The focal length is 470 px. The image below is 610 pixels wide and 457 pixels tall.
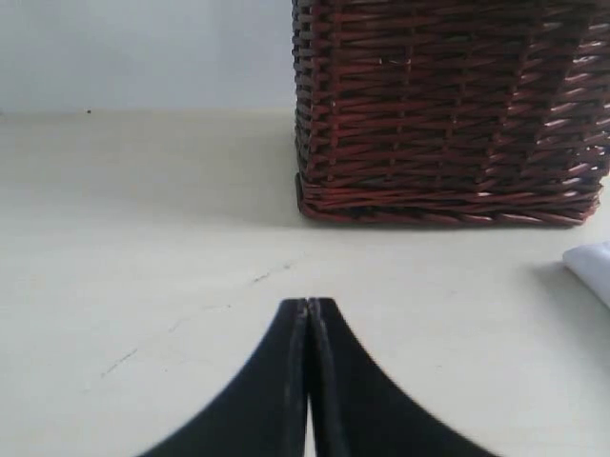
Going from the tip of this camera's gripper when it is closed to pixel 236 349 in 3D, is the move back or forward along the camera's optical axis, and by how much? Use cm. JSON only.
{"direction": "forward", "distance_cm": 20.2}

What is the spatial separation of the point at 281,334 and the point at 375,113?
29.6 cm

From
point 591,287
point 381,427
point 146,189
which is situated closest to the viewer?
point 381,427

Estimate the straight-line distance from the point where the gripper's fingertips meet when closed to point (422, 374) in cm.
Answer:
21.4

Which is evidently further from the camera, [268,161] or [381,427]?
[268,161]

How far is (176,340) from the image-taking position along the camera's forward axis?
32.9 centimetres

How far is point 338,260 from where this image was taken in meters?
0.399

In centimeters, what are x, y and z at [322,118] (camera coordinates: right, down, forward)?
(1.5, -7.2, 37.6)

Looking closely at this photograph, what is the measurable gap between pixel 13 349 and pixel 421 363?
0.277 meters

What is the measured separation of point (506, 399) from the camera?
0.955ft

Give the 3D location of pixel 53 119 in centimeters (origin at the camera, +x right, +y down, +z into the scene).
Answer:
(-34.0, -12.0, 64.5)

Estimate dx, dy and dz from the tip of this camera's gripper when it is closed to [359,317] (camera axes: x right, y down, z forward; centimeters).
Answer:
(4.0, 4.9, 22.6)

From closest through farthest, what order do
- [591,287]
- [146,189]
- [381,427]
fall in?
[381,427] → [591,287] → [146,189]

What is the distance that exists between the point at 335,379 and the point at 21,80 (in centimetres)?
71.5

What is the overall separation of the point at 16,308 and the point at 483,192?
1.270 feet

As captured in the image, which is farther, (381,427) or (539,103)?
(539,103)

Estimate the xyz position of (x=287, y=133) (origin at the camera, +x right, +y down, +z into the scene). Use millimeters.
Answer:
(-21, -96, 608)

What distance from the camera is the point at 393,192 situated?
409 mm

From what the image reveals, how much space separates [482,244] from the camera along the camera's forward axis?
417 millimetres

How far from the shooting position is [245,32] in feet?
2.032

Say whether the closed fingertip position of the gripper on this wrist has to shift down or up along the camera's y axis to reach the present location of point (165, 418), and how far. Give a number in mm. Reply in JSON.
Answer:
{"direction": "down", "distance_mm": 94}

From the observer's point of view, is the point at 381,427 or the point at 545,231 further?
the point at 545,231

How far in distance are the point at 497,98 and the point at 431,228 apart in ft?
0.433

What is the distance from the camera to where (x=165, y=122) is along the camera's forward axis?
25.10 inches

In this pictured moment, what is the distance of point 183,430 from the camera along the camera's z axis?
0.065 meters

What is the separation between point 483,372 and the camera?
0.307 m

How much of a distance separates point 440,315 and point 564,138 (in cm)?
17.8
